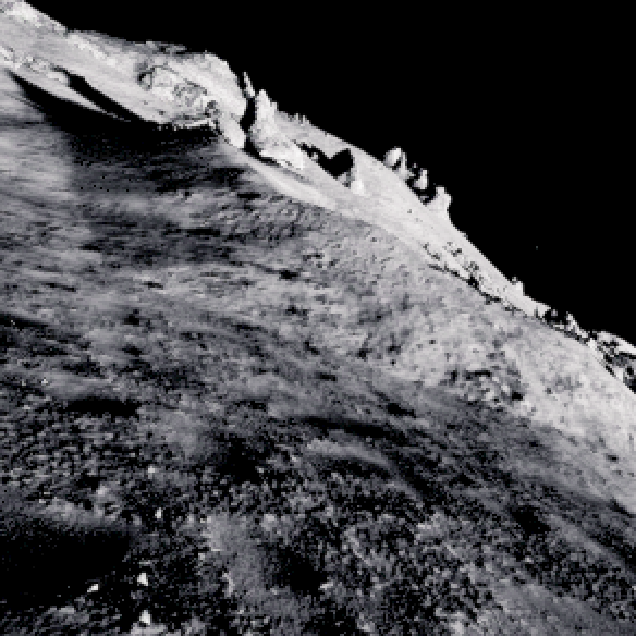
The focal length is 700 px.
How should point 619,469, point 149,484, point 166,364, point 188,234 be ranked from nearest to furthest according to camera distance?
point 149,484 → point 166,364 → point 619,469 → point 188,234

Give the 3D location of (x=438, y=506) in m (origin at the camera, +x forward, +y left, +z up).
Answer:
(6.10, -0.94, -1.50)

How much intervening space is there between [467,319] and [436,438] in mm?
10431

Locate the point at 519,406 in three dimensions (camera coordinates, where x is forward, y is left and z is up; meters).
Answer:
(15.64, -4.09, -1.74)

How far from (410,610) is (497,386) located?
12721mm

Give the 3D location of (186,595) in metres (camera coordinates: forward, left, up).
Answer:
(2.90, 0.55, -1.10)

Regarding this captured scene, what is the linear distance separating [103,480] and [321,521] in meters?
1.45

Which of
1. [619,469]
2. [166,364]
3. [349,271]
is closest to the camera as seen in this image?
[166,364]

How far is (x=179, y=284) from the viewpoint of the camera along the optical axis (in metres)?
12.0

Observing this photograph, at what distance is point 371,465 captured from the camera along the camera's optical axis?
21.6 ft

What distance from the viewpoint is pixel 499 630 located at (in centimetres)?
401

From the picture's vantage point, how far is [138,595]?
274 cm

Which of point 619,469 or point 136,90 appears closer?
point 619,469

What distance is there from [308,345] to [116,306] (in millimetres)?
4534

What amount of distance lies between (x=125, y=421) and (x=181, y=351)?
334cm

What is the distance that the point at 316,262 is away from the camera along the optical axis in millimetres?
18317

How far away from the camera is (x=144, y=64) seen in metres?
47.4

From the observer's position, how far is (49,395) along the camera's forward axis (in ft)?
15.2

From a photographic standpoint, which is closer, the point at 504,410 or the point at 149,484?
the point at 149,484

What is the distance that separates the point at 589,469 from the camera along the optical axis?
41.0ft

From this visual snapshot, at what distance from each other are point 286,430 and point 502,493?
258 cm

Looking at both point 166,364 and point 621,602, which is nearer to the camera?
point 621,602

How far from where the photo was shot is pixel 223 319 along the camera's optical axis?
1143 centimetres
